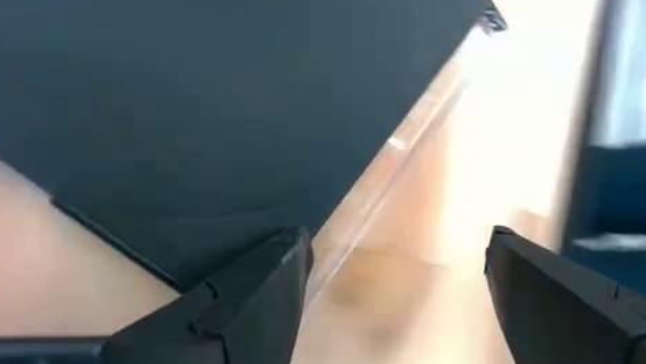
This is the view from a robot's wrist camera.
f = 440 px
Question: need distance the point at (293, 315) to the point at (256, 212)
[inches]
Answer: The point at (293, 315) and the point at (256, 212) sit about 0.9 in from each other.

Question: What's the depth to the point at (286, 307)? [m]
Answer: The point at (286, 307) lies at roughly 0.090 m from the camera.

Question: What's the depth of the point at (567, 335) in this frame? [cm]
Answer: Looking through the camera, the point at (567, 335) is about 7.0 cm away.

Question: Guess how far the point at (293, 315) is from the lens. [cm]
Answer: The depth of the point at (293, 315) is 9.6 cm.

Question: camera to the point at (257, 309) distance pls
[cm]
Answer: The point at (257, 309) has a depth from the camera of 7.5 cm.

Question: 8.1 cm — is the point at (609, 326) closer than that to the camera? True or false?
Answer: True

